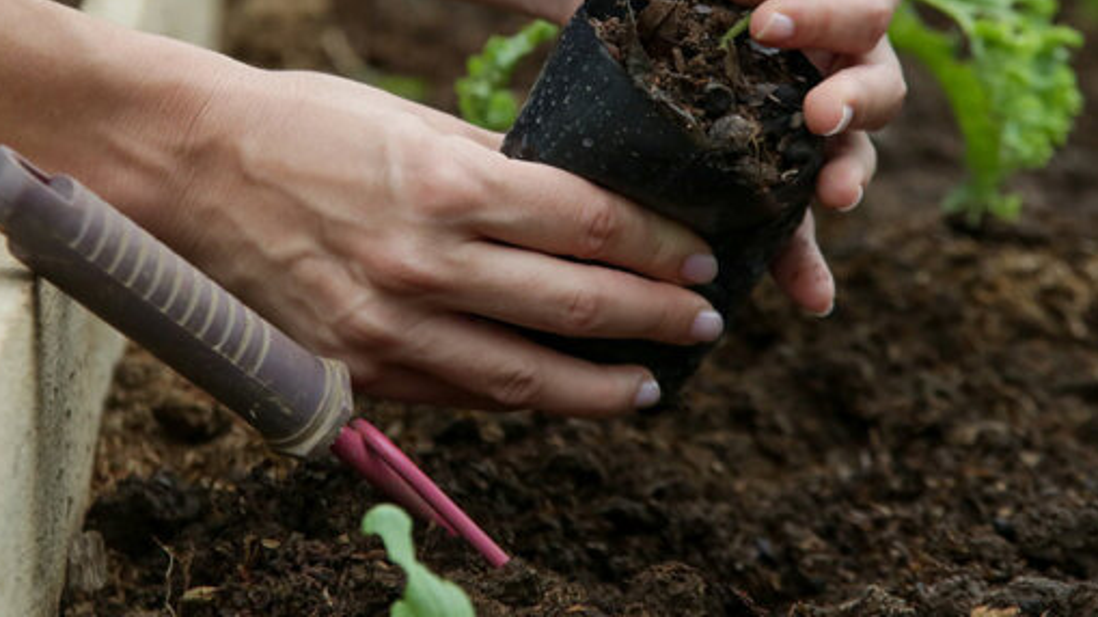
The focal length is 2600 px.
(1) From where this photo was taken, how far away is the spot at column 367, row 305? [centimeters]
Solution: 74.6 centimetres
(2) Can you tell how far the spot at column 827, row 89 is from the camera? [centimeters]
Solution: 75.2 centimetres
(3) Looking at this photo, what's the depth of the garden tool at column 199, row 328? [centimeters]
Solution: 71.0 centimetres
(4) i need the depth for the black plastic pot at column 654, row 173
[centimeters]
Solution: 74.9 centimetres
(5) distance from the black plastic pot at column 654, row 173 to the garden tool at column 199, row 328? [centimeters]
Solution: 13.9 centimetres
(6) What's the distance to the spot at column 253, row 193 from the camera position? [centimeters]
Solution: 74.5 centimetres
